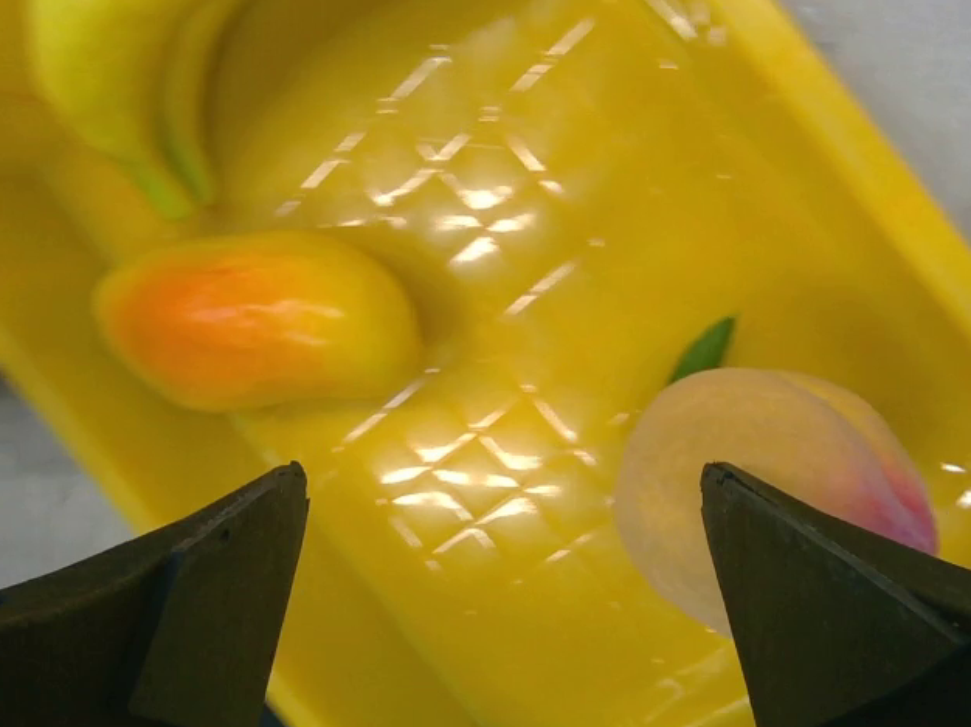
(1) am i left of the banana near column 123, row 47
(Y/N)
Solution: N
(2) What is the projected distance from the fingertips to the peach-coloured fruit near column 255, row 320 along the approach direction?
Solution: approximately 7.3 cm
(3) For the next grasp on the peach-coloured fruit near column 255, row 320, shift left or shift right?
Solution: left
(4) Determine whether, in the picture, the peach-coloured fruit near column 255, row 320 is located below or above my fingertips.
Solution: above
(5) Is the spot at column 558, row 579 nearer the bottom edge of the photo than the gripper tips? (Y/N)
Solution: Y
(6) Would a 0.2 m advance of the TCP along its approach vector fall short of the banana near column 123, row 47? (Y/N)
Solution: N
